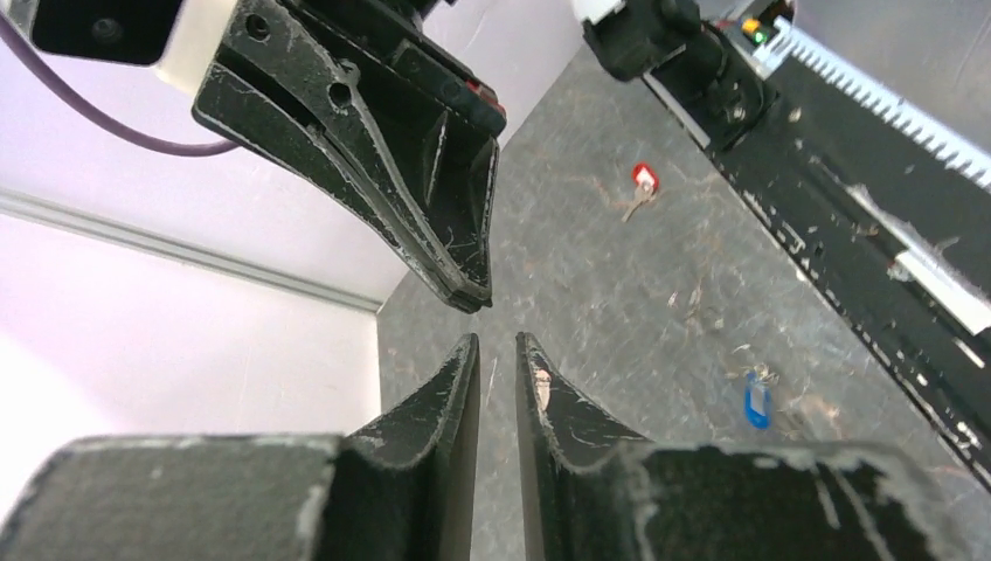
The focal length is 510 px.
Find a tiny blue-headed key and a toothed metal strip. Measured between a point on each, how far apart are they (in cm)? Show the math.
Tiny blue-headed key: at (759, 394), depth ~ 40.4 cm
Toothed metal strip: at (964, 158), depth ~ 34.1 cm
Difference across the image ~ 20.6 cm
Depth difference = 40.4 - 34.1 = 6.3 cm
Total distance = sqrt(difference across the image**2 + depth difference**2) = sqrt(20.6**2 + 6.3**2) = 21.5 cm
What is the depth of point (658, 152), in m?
0.571
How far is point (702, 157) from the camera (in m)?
0.519
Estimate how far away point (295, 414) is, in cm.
86.1
